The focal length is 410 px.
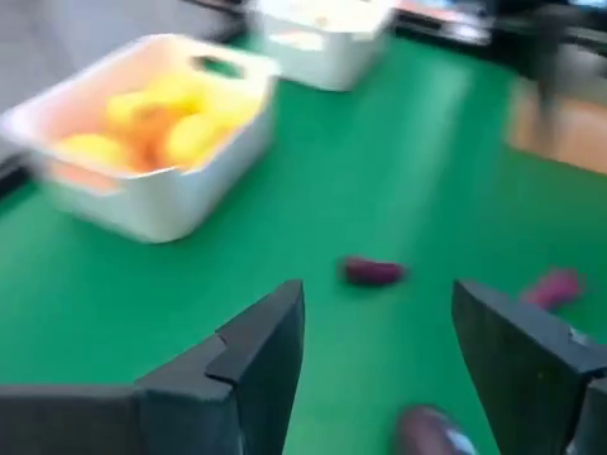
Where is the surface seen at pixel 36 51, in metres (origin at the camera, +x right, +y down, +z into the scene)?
(-1.403, -0.930, 2.278)

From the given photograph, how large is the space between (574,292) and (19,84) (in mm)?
2437

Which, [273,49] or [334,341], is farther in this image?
[273,49]

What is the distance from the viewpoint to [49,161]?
12.43 inches

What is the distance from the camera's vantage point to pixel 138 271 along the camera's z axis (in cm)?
33.4

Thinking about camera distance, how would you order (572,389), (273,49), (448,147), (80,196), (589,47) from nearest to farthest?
(572,389) → (589,47) → (80,196) → (448,147) → (273,49)

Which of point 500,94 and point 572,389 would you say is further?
point 500,94

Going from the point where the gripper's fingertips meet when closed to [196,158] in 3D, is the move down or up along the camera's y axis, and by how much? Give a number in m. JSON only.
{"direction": "up", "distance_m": 0.079}

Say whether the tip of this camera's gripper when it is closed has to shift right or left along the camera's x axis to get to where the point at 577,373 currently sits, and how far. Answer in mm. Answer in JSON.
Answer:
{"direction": "right", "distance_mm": 20}

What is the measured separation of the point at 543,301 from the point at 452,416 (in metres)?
0.124

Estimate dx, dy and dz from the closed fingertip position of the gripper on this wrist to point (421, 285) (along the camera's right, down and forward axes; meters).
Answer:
(0.080, 0.028, 0.227)

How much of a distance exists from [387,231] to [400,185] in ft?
0.229

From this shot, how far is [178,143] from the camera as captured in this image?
1.176 feet

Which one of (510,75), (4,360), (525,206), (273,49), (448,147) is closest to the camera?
(4,360)

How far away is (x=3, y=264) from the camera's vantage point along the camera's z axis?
0.332m

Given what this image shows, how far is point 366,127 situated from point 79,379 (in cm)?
37.6

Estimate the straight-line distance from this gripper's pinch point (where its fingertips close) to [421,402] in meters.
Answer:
0.199

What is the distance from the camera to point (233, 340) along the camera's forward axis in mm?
72

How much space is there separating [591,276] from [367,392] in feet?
0.790

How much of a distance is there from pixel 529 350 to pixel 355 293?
26.3 cm

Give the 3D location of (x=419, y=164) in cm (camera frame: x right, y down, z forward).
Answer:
(12.8, -6.9, 44.4)

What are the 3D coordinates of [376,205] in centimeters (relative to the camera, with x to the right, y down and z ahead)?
(7.2, -2.2, 39.7)

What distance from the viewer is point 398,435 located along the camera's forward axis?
0.749 feet

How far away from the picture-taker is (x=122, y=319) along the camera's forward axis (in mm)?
305

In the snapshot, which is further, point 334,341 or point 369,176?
point 369,176

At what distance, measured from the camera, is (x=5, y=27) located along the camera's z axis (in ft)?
7.952

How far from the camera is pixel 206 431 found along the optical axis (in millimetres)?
52
